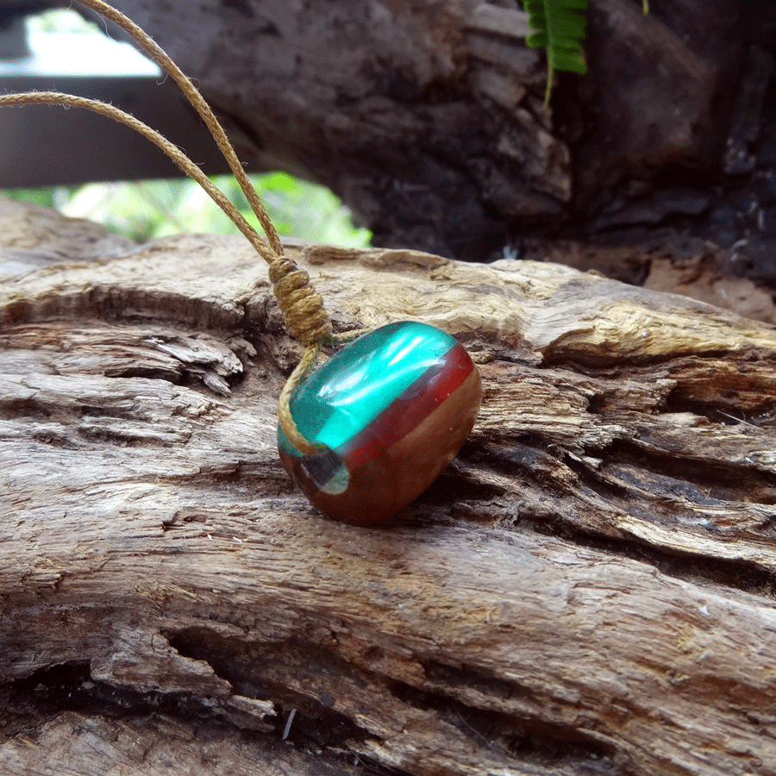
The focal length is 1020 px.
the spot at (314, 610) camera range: 4.0 in
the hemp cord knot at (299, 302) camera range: 4.3 in
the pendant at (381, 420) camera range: 3.9 in
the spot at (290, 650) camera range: 4.1 in
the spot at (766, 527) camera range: 4.2 in
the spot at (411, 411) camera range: 3.9 in
